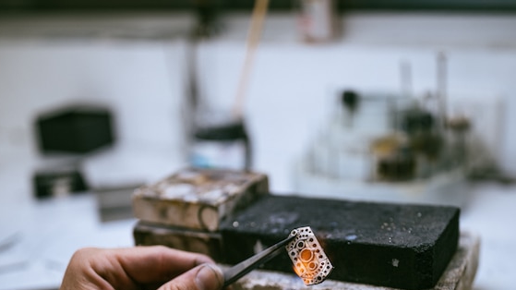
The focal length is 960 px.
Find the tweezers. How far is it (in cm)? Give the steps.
Location: (254, 261)
Opposite edges: (224, 280), (295, 235)
Apparent size = √((295 − 224)² + (280 − 235)²) = 84 px
Actual size ≈ 5.1 cm
Depth = focal length × actual size ÷ apparent size = 960 × 5.1 ÷ 84 = 58.3 cm
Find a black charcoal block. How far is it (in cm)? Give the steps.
Location: (352, 237)
Opposite edges: (221, 226), (455, 247)
Apparent size = √((455 − 221)² + (247 − 226)²) = 235 px
Actual size ≈ 14.9 cm
Depth = focal length × actual size ÷ apparent size = 960 × 14.9 ÷ 235 = 60.9 cm
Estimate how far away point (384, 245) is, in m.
0.58
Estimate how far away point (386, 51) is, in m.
0.88
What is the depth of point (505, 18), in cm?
86.5
